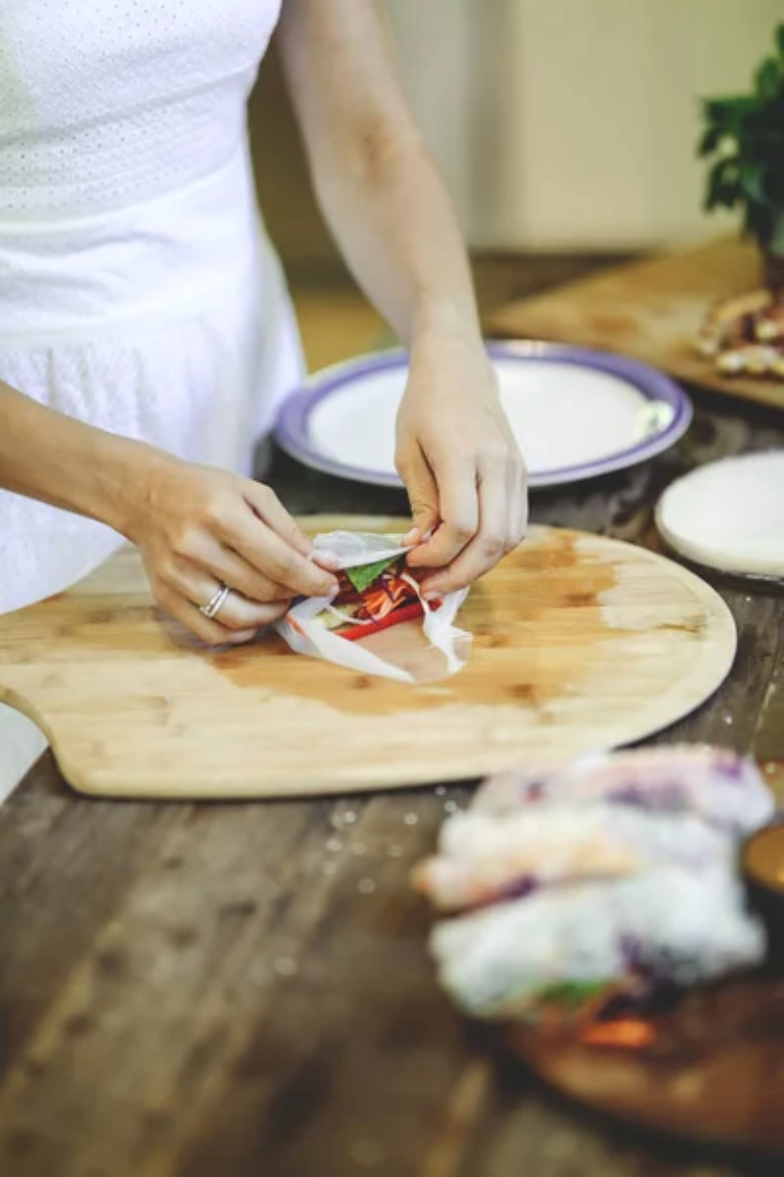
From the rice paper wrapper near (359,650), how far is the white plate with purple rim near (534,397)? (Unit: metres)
0.37

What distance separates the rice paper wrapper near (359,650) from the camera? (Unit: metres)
1.29

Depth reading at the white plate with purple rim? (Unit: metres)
1.60

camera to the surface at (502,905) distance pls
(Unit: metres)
1.05

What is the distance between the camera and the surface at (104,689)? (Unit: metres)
1.28

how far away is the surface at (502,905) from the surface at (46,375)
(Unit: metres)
0.56

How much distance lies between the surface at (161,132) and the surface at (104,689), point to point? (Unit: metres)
0.37

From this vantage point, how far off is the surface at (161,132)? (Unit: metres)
1.44

